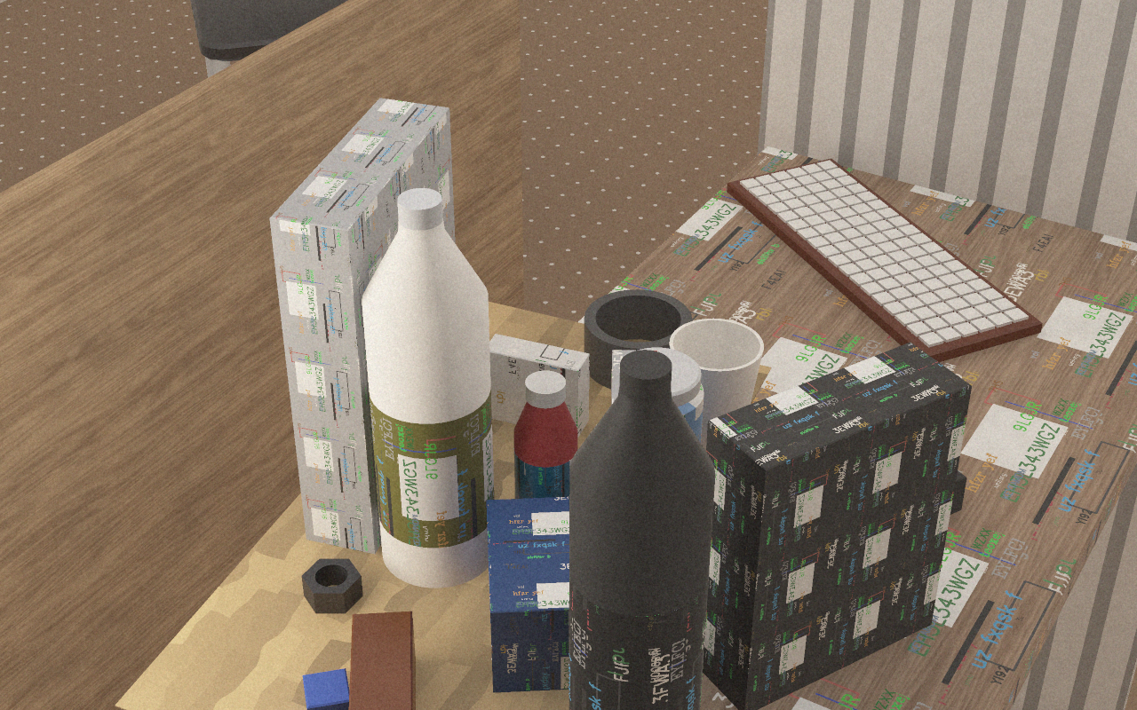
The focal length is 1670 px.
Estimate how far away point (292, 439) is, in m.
1.822
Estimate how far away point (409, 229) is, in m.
1.121
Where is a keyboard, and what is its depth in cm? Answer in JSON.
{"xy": [883, 261], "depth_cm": 162.5}
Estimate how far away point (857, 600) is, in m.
1.162
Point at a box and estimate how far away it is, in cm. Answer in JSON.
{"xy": [529, 593], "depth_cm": 114.5}
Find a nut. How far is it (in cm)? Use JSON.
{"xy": [331, 576], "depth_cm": 126.0}
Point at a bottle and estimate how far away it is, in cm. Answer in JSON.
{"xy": [430, 400], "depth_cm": 116.4}
